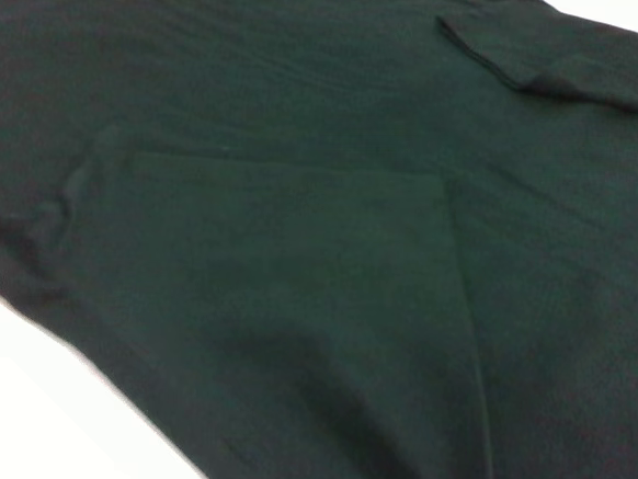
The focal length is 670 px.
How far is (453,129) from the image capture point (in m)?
0.387

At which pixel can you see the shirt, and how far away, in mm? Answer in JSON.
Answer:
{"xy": [303, 244], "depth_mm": 302}

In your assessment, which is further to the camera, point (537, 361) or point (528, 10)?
point (528, 10)

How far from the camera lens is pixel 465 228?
322 millimetres

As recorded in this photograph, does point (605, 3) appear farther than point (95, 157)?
Yes

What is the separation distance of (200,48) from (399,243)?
0.687 feet

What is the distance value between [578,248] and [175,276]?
187mm

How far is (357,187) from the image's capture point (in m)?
0.337

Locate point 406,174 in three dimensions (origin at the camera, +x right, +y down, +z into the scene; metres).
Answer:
(0.046, -0.034, 0.350)

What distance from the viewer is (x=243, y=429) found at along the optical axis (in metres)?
0.230

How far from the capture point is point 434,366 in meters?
0.256

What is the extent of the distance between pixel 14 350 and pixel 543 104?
0.328m

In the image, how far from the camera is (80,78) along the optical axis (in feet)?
1.282

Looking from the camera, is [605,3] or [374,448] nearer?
[374,448]

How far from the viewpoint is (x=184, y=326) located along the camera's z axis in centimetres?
26.0

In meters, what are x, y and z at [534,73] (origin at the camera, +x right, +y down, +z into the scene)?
(0.142, -0.109, 0.444)

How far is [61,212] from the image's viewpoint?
11.95 inches

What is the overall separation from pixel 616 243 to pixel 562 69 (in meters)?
0.174
